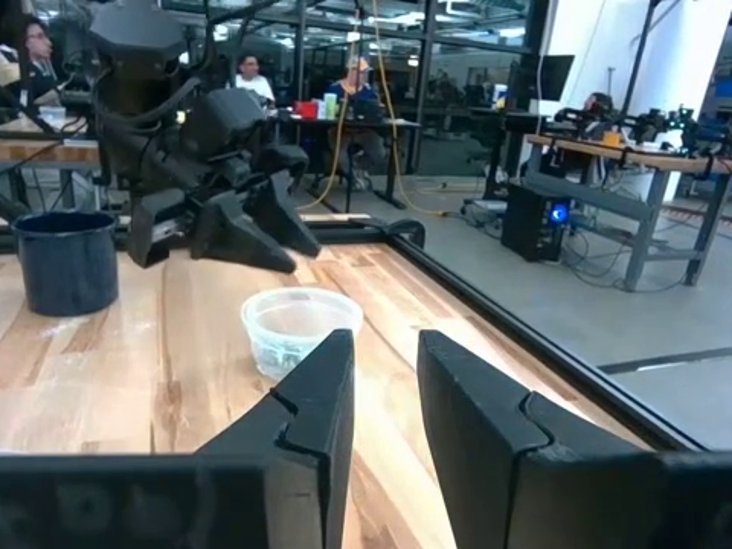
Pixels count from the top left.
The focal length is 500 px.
<question>Which of these two is further from the camera: point 105,404, point 458,48?
(a) point 458,48 (b) point 105,404</question>
<answer>(a)</answer>
<question>Which of these two is further from the camera: point 456,284, point 412,504?
(a) point 412,504 (b) point 456,284</question>
<answer>(b)</answer>
<question>Which of these two is further from the camera: point 561,40, point 296,400?
(a) point 296,400 (b) point 561,40</question>
<answer>(b)</answer>
